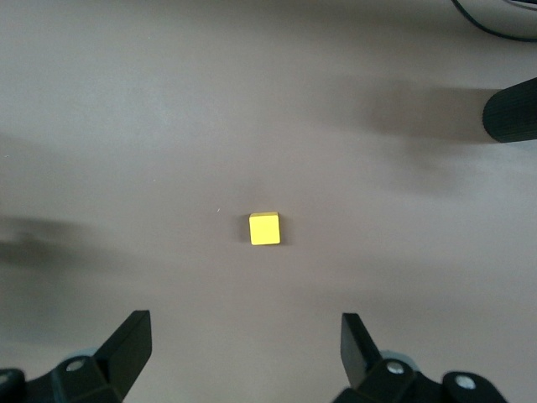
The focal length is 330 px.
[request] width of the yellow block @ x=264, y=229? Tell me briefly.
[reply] The width across the yellow block @ x=264, y=229 works out to 5.3cm.
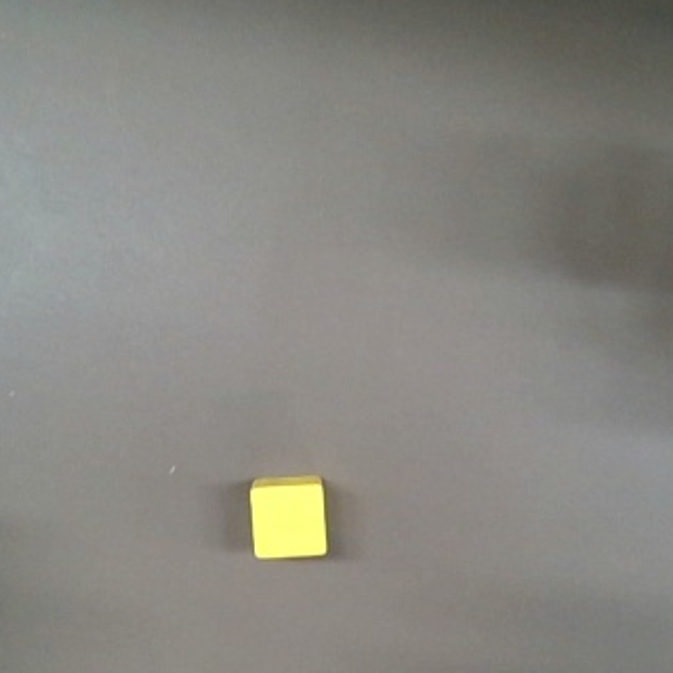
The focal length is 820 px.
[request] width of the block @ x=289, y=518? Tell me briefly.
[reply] The width across the block @ x=289, y=518 works out to 5.2cm.
